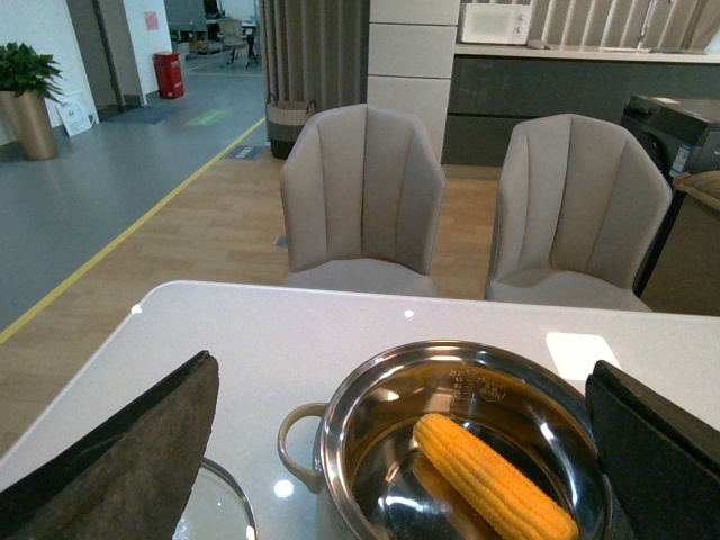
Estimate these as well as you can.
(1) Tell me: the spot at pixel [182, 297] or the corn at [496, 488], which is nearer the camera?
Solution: The corn at [496, 488].
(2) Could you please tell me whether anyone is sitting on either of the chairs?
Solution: No, nobody is sitting on the chairs.
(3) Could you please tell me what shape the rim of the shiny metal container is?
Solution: The rim is round.
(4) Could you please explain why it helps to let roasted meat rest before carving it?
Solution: Resting helps the meat hold on to more of its juices when it is cut.
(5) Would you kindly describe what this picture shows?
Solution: A corn cob lies in a shiny metal pot on a white table between two dark gripper fingers, with two padded chairs behind the table and an office-like space beyond.
